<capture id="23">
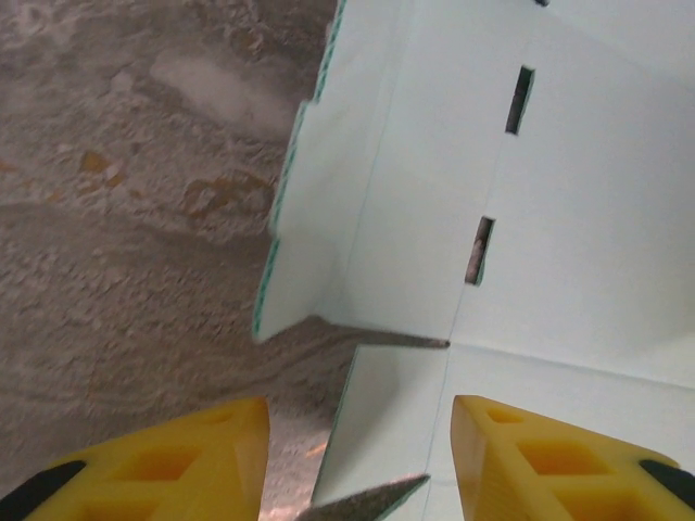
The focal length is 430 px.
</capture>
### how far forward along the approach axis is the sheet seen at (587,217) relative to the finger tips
6.6 cm

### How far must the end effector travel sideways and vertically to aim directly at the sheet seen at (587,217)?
right: 7.6 cm; up: 2.4 cm

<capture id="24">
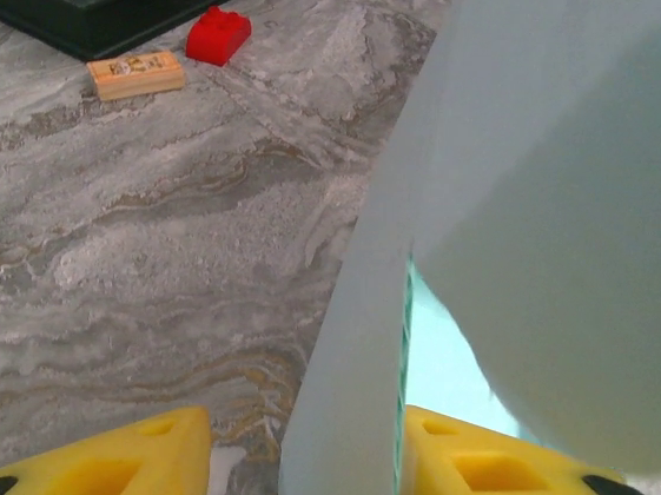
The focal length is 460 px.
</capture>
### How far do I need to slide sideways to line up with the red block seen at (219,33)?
left: 5.9 cm

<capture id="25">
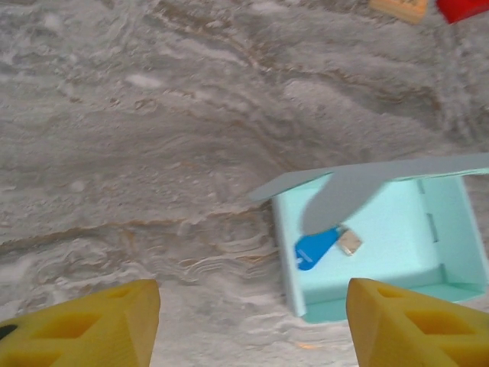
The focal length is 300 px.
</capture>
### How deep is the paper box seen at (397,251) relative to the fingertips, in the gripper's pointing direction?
14.6 cm

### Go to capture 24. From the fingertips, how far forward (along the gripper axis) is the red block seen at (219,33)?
32.7 cm

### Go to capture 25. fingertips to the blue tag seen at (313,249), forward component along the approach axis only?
13.7 cm

